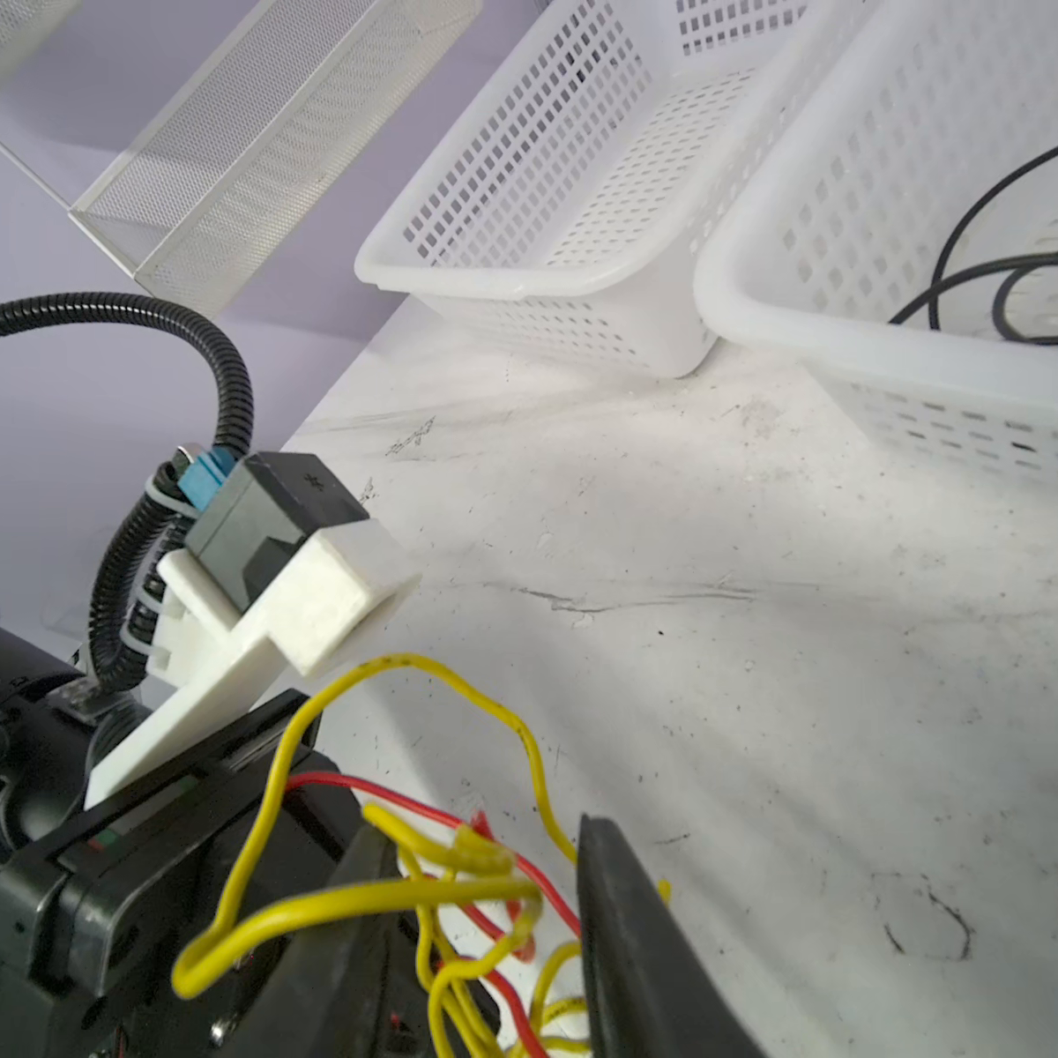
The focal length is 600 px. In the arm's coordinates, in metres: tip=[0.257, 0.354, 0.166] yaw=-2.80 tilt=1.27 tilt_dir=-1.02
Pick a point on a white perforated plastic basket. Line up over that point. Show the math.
White perforated plastic basket: at (963, 82)
Spot straight below the gripper: (508, 866)
Error right in the picture ≈ 0.180 m
Error up in the picture ≈ 0.242 m
Picture right, in the arm's axes = (cos(yaw), sin(yaw)) = (cos(-2.80), sin(-2.80)) = (-0.942, -0.335)
Picture up, in the arm's axes = (-sin(yaw), cos(yaw)) = (0.335, -0.942)
Move = error right · picture right + error up · picture up = 0.180 · (-0.942, -0.335) + 0.242 · (0.335, -0.942) = (-0.088, -0.288) m
New position = tip + move = (0.257, 0.354) + (-0.088, -0.288) = (0.169, 0.066) m
Length of the move = √((-0.088)² + (-0.288)²) = 0.301 m
Lined up before the move (within 0.02 m)? 0.301 ≥ 0.02, so no
